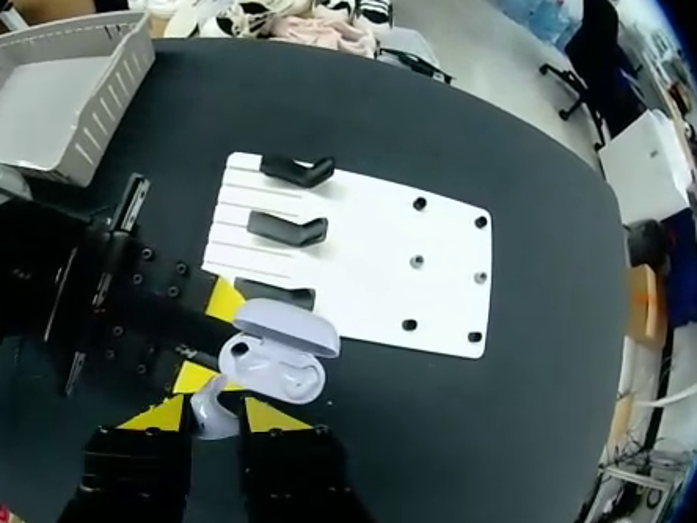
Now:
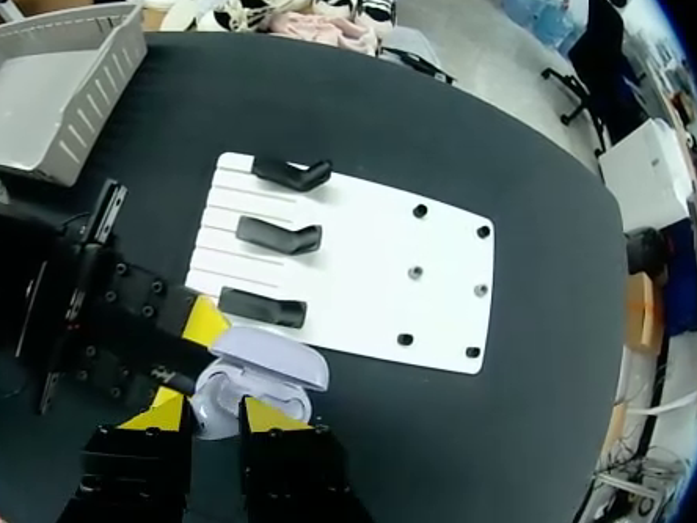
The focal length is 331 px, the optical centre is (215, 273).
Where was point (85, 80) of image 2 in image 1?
[99, 85]
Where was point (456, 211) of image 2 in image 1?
[454, 203]
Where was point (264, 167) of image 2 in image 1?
[271, 165]
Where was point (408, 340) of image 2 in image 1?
[413, 325]
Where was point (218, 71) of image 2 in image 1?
[225, 76]
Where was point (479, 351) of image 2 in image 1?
[481, 336]
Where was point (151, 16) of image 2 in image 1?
[156, 23]
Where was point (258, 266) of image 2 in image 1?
[268, 258]
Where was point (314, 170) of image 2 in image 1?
[318, 167]
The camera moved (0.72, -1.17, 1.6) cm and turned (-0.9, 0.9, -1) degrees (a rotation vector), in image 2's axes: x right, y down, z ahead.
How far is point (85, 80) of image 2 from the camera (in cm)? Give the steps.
Same point in image 1: (99, 85)
Lens distortion: too large to triangulate
Depth ≈ 26.9 cm
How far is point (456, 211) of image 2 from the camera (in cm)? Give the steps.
Same point in image 1: (454, 203)
Lens distortion: too large to triangulate
Depth ≈ 26.6 cm
